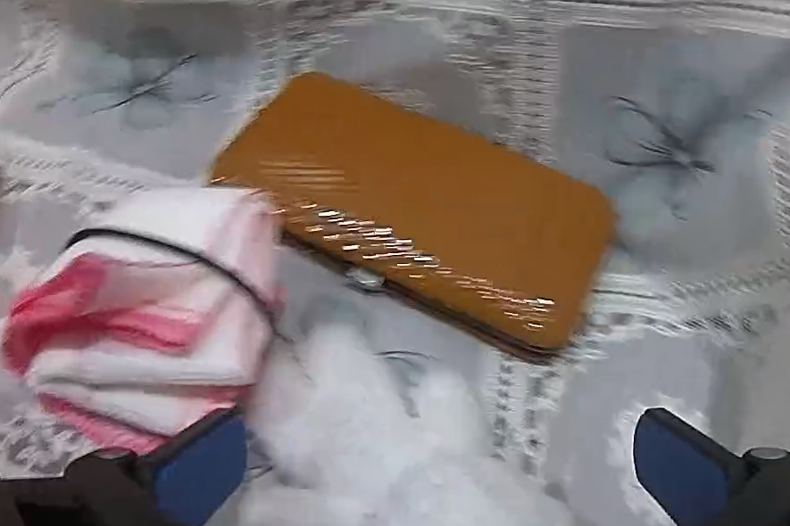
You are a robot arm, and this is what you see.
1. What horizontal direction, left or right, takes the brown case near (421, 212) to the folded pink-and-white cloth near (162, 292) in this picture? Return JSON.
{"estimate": "left"}
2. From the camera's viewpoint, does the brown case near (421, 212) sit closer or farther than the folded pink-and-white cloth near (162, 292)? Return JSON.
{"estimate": "farther"}
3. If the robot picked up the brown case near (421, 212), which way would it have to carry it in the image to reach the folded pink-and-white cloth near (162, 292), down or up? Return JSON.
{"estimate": "down"}
